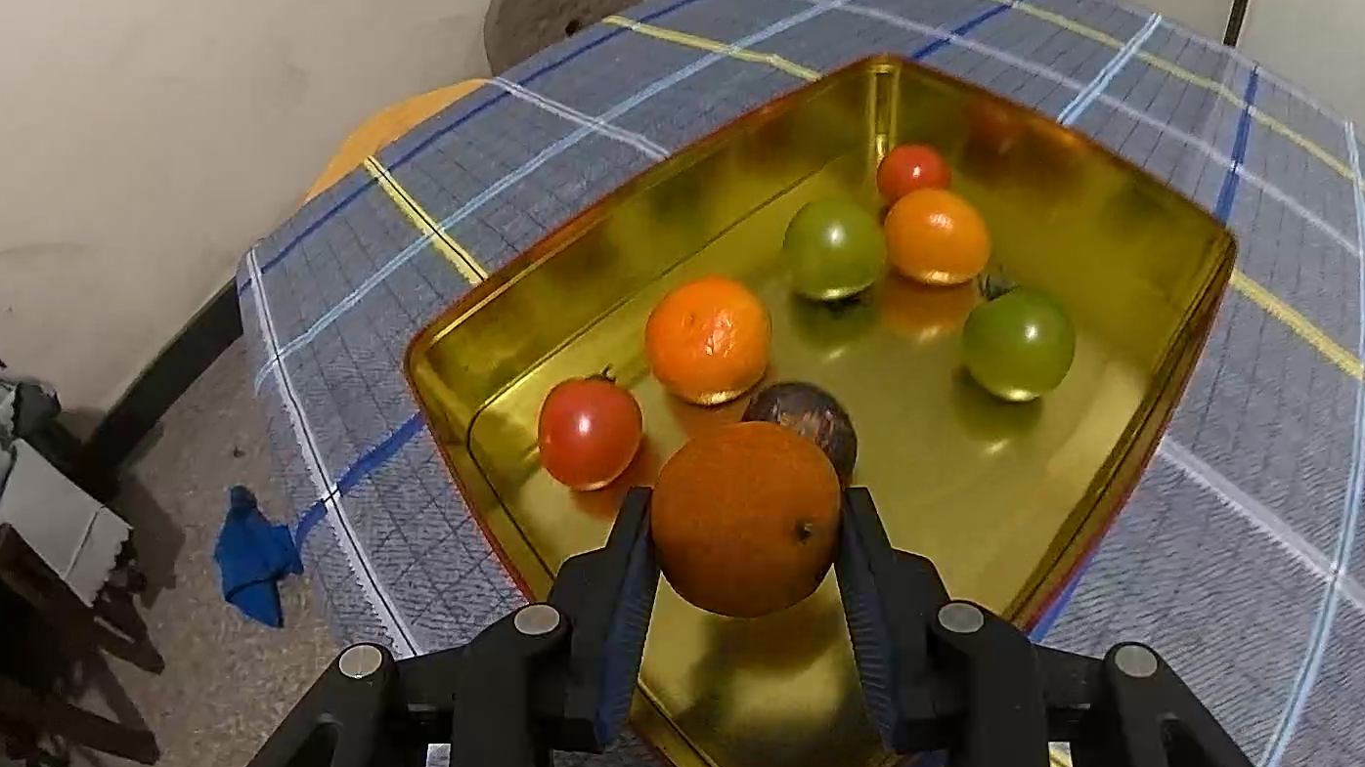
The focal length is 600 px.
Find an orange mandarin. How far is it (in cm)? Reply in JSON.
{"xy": [746, 518], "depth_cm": 10.5}
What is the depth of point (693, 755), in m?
0.131
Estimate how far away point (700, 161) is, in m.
0.216
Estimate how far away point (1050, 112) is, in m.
0.295
